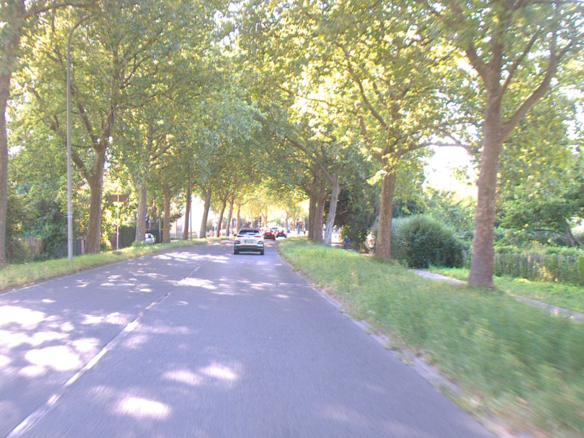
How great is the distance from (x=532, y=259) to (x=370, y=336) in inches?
1278

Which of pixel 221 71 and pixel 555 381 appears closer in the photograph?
pixel 555 381

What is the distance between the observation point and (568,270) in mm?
36948

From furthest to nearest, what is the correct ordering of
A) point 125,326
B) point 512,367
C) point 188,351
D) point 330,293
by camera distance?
point 330,293
point 125,326
point 188,351
point 512,367

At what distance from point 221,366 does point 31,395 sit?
7.37ft

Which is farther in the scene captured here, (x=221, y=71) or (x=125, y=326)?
(x=221, y=71)

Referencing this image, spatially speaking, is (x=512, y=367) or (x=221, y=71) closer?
(x=512, y=367)

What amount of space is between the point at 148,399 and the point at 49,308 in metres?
7.88

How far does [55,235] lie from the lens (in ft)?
176

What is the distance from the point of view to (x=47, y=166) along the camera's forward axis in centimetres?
4034

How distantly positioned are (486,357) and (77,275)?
706 inches

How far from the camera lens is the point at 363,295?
50.1 ft

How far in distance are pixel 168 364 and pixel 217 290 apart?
33.4 ft

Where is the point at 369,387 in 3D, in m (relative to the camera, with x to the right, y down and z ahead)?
(0.74, 1.55, 7.47)

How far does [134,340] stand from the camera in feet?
33.5

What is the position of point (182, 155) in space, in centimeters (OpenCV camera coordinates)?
(-755, -417, 5283)

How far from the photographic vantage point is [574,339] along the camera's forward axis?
315 inches

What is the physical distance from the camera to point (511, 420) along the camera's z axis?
6242 millimetres

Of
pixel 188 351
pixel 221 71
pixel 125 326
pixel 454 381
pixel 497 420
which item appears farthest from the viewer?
pixel 221 71

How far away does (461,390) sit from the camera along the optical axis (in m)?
7.25

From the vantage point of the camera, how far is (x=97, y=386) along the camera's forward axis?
7261 millimetres

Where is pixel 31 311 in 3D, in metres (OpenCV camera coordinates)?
(-4.58, 1.56, 13.36)

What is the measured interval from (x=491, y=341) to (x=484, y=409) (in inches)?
41.1
